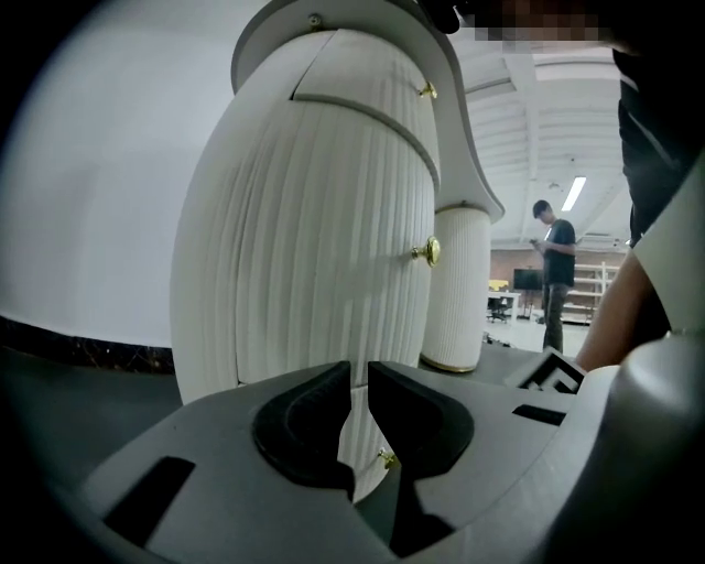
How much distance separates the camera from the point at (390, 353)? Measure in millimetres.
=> 133 millimetres
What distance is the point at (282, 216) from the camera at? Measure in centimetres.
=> 9.4 centimetres
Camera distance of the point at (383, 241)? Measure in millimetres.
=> 122 millimetres
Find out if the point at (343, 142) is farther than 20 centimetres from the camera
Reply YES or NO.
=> NO
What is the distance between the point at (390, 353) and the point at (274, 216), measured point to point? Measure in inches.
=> 5.3 inches
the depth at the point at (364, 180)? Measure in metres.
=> 0.111 metres
